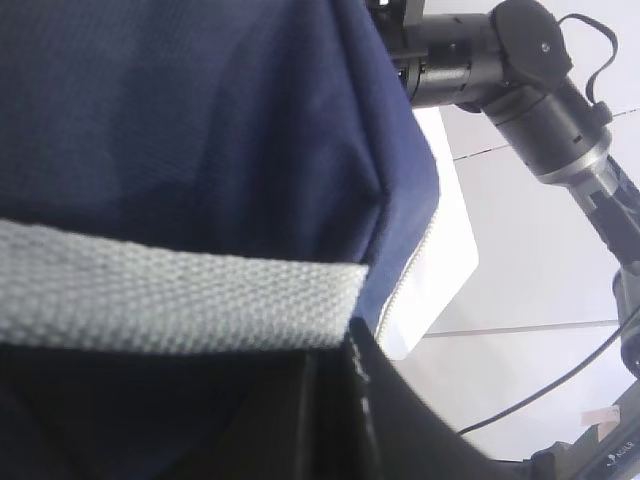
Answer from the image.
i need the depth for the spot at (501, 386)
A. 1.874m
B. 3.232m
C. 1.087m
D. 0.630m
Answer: C. 1.087m
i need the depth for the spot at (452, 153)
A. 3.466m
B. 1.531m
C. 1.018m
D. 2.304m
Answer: C. 1.018m
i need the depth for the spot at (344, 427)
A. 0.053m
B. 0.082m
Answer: B. 0.082m
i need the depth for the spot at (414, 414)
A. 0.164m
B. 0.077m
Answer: B. 0.077m
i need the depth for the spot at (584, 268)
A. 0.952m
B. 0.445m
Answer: A. 0.952m
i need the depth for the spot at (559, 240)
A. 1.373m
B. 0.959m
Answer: B. 0.959m
